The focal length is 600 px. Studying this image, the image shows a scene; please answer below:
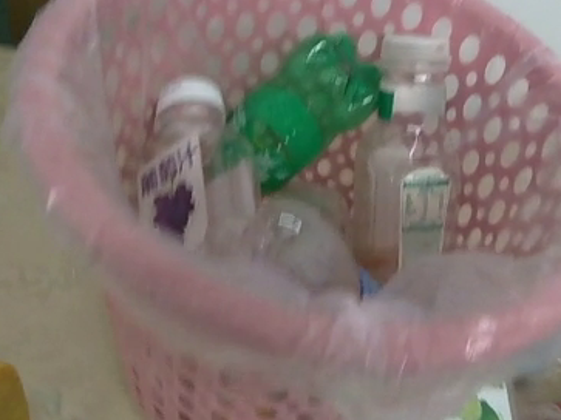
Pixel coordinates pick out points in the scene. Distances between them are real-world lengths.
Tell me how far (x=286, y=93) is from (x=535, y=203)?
15.7 cm

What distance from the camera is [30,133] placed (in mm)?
216

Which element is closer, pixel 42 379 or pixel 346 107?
pixel 346 107

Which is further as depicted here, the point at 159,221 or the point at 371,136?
the point at 371,136

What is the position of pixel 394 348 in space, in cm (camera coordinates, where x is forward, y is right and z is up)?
(19.2, 3.6, -4.3)

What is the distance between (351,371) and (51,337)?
309 millimetres

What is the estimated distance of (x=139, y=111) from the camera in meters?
0.35

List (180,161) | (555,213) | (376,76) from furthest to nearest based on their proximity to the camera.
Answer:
(376,76), (180,161), (555,213)

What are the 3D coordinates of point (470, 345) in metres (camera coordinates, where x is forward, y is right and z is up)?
(0.196, 0.062, -0.044)

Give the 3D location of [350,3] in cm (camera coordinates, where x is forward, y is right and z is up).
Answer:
(37.4, 4.4, 13.2)

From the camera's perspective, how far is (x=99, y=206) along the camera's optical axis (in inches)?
7.86

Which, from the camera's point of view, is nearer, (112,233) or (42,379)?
(112,233)

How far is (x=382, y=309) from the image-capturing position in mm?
197

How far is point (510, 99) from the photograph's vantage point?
0.33 m

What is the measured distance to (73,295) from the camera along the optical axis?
1.510 feet

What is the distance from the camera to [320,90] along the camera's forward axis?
0.35 m

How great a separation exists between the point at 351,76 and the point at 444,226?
0.11 m

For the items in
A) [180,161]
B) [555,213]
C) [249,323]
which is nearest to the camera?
[249,323]

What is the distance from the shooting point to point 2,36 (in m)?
1.73

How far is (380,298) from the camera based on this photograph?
0.20 meters

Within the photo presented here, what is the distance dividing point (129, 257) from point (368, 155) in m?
0.21

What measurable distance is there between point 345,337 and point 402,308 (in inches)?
0.88

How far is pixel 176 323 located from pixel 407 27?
10.01 inches
